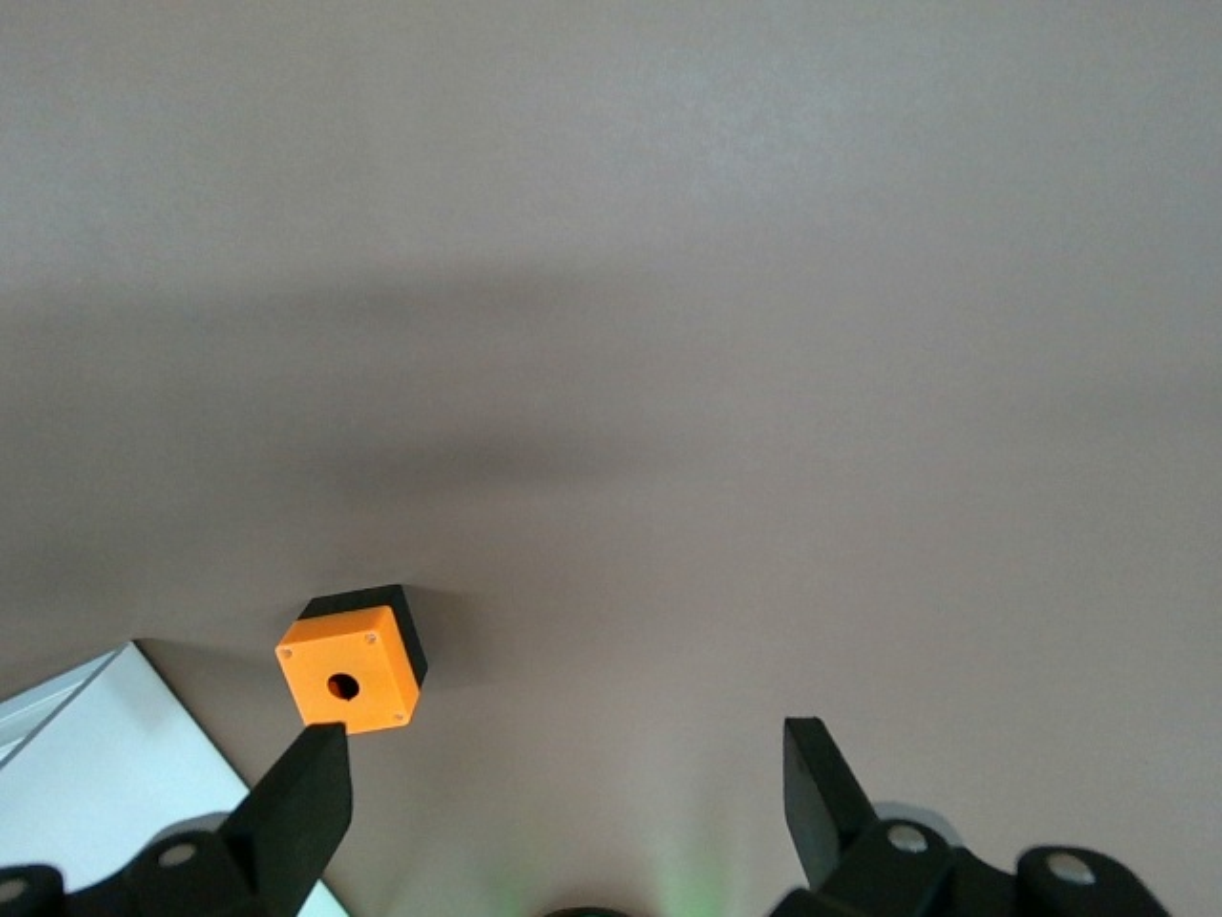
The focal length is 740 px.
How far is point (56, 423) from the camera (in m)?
0.502
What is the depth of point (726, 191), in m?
0.455
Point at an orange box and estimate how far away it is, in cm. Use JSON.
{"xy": [354, 663], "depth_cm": 49.6}
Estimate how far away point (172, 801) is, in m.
0.529
